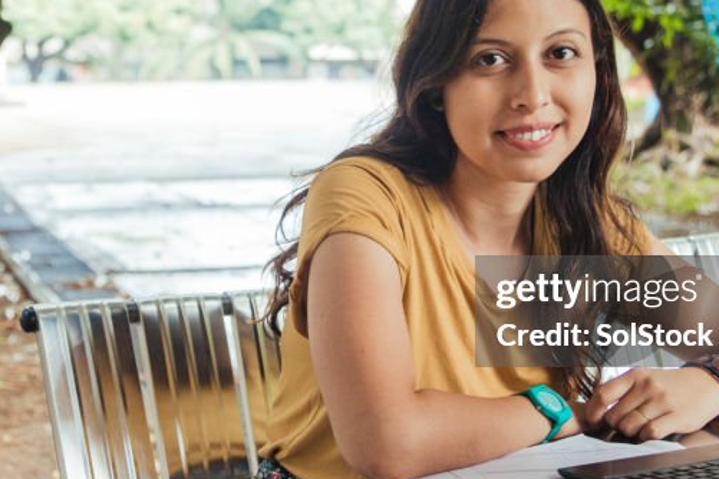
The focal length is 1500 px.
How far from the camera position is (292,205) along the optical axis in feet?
7.89

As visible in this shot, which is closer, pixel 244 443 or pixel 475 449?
pixel 475 449

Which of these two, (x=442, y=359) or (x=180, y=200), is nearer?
(x=442, y=359)

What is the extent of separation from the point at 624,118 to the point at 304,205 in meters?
0.55

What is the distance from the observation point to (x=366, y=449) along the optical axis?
193 centimetres

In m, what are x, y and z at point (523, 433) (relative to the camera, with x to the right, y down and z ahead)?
(0.21, 0.25, 1.99)

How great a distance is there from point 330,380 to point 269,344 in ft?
3.19

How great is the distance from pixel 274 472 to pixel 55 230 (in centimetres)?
845

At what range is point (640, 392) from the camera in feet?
6.78

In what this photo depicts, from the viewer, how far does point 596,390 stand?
2.13m

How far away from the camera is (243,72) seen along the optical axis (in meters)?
52.0

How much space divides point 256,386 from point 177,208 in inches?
348

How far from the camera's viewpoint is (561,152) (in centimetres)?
222

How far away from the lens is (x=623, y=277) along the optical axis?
248cm

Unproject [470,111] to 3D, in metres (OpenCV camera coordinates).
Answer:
(0.16, -0.19, 2.19)

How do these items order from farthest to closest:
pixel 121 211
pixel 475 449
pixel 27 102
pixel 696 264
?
pixel 27 102 → pixel 121 211 → pixel 696 264 → pixel 475 449

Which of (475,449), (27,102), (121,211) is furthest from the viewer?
(27,102)

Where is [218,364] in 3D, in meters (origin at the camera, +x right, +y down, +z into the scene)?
(-0.27, 0.24, 2.90)

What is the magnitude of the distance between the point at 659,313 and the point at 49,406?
1.06 meters

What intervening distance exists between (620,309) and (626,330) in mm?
60

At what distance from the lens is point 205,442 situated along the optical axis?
111 inches

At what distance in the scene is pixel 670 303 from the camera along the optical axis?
8.47ft

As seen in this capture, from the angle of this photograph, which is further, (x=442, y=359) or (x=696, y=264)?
(x=696, y=264)
